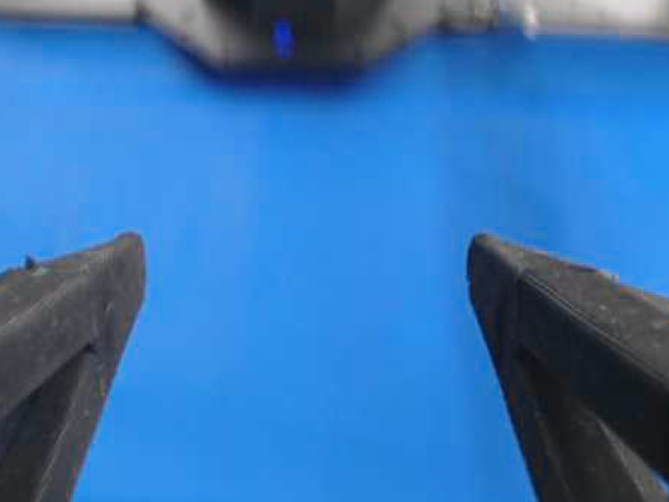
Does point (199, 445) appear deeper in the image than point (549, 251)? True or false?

False.

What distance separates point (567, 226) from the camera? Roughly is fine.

49cm.

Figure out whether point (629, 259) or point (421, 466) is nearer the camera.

Point (421, 466).

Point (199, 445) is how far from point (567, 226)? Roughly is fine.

22cm.

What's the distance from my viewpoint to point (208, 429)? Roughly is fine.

40cm.

